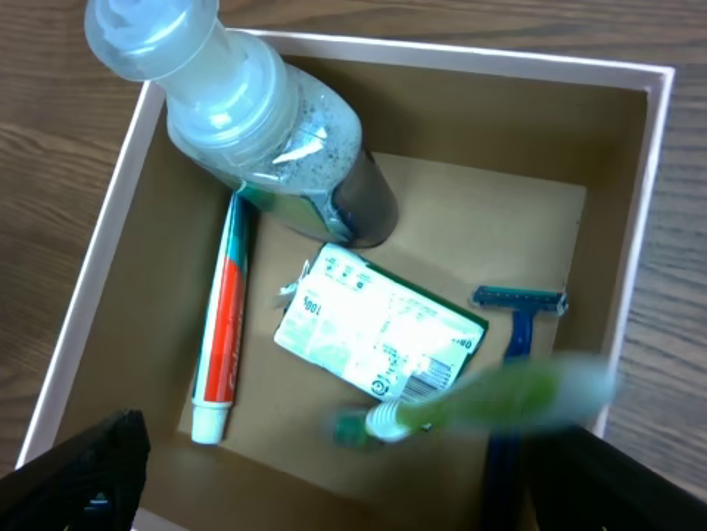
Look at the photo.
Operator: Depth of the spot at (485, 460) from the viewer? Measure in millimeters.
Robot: Somewhere near 230 millimeters.
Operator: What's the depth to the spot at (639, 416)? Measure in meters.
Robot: The camera is 0.22 meters from the spot at (639, 416).
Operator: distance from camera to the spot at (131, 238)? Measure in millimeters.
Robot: Maybe 190 millimeters.
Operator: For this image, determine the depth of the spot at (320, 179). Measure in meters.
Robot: The camera is 0.17 meters from the spot at (320, 179).
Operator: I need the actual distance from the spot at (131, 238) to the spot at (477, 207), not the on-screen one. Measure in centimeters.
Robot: I'd say 17 centimeters.
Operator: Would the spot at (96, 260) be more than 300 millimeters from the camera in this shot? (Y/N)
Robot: N
